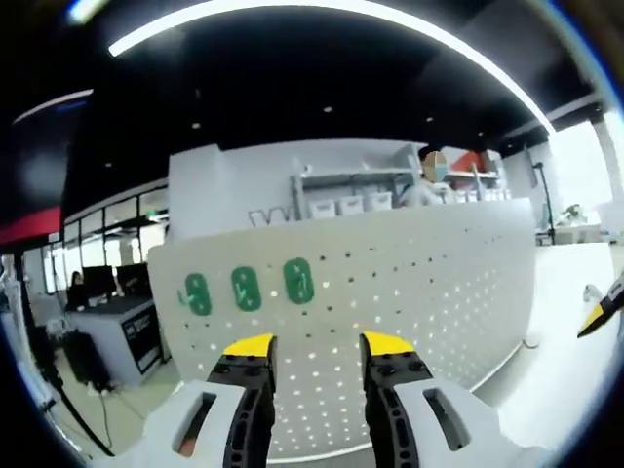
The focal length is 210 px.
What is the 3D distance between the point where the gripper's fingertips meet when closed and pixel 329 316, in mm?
81

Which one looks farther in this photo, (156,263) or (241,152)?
(241,152)

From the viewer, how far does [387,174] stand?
2432 mm

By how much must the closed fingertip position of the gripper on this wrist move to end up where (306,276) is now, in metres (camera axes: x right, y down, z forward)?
(-0.005, -0.014, 0.071)

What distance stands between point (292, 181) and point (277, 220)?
55.2 cm

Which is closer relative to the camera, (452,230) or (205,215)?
(452,230)

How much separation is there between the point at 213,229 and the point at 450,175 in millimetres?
3428

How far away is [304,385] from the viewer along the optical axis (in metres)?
0.192

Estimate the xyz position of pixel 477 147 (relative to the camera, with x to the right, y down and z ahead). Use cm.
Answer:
(349.0, -194.9, 310.3)

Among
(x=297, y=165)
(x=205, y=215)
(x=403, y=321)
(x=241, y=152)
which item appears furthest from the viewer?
(x=241, y=152)

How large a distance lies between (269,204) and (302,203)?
0.724 m

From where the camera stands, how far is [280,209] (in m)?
2.611

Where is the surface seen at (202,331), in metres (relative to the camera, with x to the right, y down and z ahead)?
(-0.118, 0.098, 0.178)

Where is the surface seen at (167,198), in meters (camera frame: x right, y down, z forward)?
(-2.459, -0.666, 2.768)

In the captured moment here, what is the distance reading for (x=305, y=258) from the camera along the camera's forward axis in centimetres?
19.6

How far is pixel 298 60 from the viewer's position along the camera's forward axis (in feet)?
4.570

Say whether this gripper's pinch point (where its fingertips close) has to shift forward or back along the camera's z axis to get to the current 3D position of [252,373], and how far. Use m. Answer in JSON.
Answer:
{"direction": "back", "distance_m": 0.058}

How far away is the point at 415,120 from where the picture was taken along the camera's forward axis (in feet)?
7.875

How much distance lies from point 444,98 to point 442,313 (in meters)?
3.070

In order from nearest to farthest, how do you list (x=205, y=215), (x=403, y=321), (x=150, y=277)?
1. (x=150, y=277)
2. (x=403, y=321)
3. (x=205, y=215)

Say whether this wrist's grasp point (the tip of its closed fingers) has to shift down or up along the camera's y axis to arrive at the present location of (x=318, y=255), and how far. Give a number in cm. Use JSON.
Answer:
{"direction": "up", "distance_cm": 3.4}

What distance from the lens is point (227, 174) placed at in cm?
247.7

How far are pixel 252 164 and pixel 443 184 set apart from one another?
2.261 meters

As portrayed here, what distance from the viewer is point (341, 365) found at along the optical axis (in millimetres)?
199

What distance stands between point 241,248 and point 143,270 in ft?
11.034

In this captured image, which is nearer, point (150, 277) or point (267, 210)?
point (150, 277)

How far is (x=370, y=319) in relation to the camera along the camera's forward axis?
20.5cm
